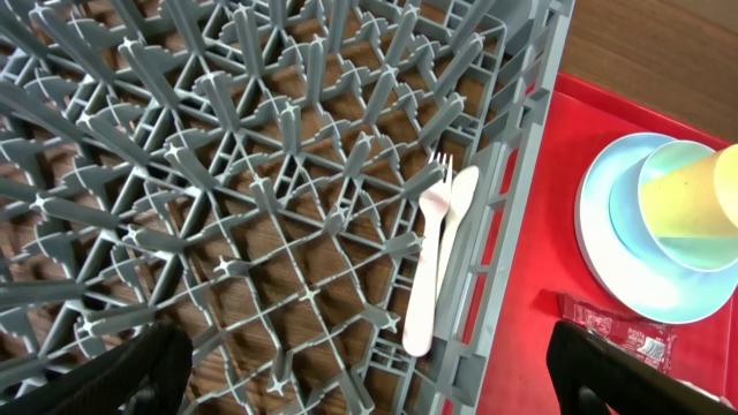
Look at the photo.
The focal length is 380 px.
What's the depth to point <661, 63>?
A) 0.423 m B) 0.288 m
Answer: A) 0.423 m
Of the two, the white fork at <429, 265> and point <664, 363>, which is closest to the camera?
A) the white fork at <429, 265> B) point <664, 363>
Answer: A) the white fork at <429, 265>
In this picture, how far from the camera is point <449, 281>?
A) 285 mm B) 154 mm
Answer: A) 285 mm
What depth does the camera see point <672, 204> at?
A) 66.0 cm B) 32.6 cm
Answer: B) 32.6 cm
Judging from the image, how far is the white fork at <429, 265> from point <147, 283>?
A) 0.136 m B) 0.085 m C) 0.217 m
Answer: C) 0.217 m
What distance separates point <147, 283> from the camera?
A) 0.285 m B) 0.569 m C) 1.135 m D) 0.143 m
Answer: A) 0.285 m
